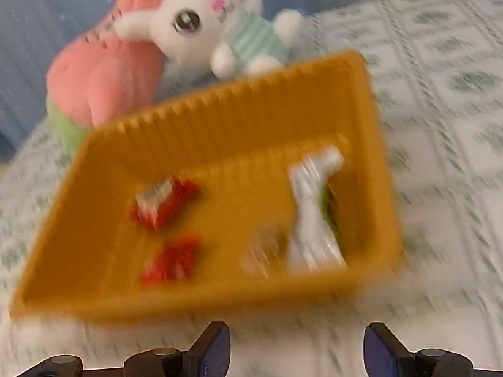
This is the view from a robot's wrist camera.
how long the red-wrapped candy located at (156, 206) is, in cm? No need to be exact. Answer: Somewhere around 5 centimeters.
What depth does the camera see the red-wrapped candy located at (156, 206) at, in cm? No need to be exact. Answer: Somewhere near 36 centimeters.
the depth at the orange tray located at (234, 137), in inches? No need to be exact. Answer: 16 inches.
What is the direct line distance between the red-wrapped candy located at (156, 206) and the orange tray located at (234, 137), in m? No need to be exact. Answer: I'd say 0.09 meters.
